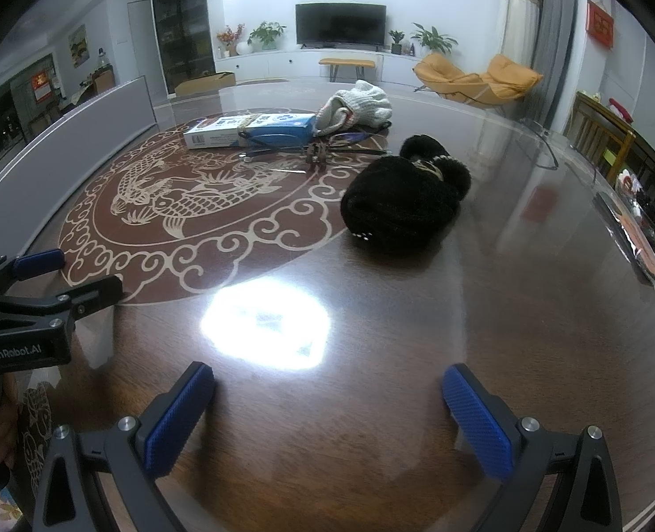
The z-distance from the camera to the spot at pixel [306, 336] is 4.9 inches.
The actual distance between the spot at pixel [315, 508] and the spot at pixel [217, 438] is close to 2.0 inches.
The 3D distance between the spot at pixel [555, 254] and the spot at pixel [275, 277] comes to 8.4 inches.
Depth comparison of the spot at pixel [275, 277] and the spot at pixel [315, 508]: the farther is the spot at pixel [275, 277].
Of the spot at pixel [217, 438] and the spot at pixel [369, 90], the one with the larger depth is the spot at pixel [369, 90].
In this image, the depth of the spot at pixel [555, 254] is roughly 6.4 inches.
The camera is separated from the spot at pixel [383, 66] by 80.9 inches.
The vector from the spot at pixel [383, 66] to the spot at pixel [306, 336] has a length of 110.4 inches.
